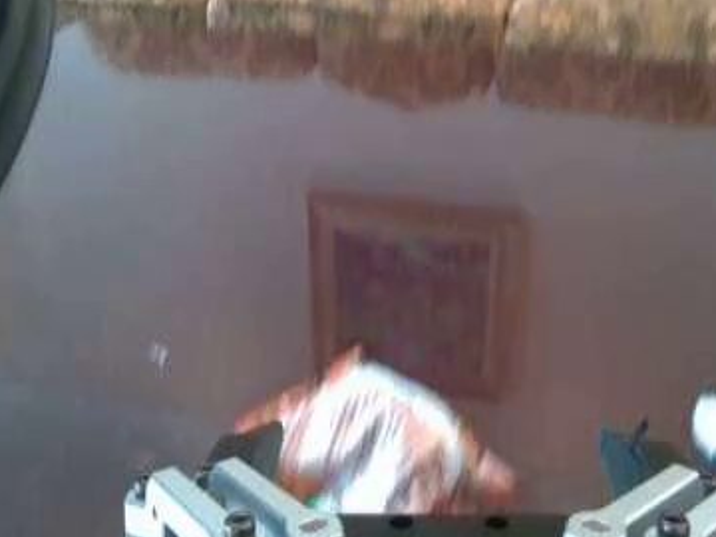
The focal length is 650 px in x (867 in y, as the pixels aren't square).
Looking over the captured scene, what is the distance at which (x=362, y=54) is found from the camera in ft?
2.662

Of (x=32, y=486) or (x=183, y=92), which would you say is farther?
(x=183, y=92)

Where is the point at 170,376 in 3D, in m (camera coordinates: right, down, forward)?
(-0.112, 0.048, 0.400)

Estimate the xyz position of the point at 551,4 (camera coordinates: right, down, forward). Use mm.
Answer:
(351, -358, 1137)

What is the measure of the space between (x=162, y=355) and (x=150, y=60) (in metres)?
0.480

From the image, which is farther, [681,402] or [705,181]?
[705,181]

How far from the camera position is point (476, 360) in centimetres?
40.2

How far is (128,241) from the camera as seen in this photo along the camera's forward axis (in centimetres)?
51.1

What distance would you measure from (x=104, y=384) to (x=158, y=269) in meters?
0.101

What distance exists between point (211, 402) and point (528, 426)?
181 mm

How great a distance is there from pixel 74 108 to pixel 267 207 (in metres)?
0.286

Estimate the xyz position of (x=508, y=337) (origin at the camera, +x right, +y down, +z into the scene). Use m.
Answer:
(0.098, 0.033, 0.419)

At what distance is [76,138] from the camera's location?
2.110 ft

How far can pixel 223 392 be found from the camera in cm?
38.7

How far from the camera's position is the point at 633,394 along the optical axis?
0.377 metres

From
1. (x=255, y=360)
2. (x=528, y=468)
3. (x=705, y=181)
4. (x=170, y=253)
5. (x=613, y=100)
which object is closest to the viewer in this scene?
(x=528, y=468)

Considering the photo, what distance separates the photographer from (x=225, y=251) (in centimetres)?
49.7

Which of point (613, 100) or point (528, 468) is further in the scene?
point (613, 100)

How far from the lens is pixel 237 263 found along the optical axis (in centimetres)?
48.8

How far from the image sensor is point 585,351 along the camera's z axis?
1.334ft

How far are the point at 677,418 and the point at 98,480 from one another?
0.317 metres

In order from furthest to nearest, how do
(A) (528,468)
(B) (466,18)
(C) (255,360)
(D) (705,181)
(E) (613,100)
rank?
1. (B) (466,18)
2. (E) (613,100)
3. (D) (705,181)
4. (C) (255,360)
5. (A) (528,468)

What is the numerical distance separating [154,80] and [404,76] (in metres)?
0.290
